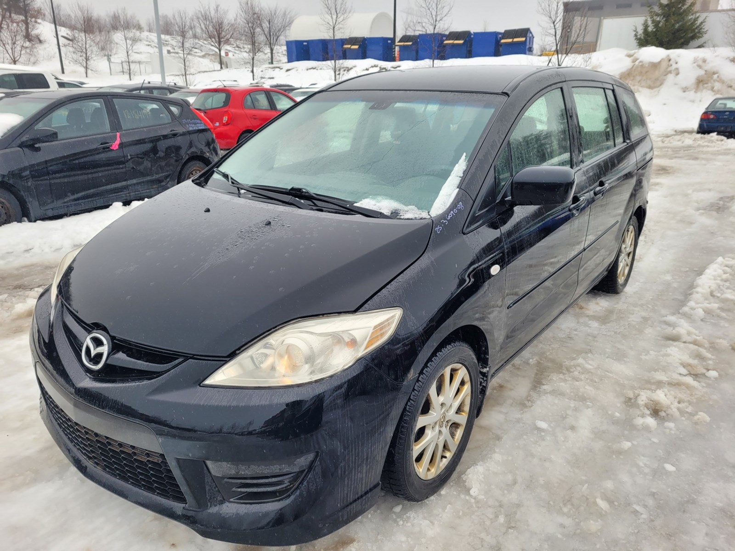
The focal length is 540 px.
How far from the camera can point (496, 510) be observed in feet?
7.62

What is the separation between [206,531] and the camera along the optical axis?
5.97 ft

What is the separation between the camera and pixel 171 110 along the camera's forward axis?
24.1 ft

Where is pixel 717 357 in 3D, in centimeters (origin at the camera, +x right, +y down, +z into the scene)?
(238, 56, 368)

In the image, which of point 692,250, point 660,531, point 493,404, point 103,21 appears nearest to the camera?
point 660,531

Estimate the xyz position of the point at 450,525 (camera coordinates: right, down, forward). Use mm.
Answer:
(344, 1032, 2230)

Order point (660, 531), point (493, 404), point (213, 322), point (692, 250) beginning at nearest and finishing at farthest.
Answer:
1. point (213, 322)
2. point (660, 531)
3. point (493, 404)
4. point (692, 250)

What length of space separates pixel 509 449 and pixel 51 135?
580cm

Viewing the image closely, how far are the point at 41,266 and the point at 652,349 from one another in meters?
5.25

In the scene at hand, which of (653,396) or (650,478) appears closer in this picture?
(650,478)

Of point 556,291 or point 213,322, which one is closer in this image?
point 213,322

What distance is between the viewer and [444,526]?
222 cm

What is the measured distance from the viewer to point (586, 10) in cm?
5578

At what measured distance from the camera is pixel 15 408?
2.90 m

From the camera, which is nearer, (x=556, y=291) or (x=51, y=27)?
(x=556, y=291)

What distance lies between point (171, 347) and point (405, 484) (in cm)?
105

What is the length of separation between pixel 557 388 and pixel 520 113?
165 centimetres

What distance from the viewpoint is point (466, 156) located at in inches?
100

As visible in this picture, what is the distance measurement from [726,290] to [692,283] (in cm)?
28

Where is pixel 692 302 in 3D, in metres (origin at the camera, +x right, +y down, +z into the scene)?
(2.70, 0.22, 4.50)

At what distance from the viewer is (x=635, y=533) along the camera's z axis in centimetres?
223

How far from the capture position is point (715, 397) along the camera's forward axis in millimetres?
3207

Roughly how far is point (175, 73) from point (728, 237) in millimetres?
61209
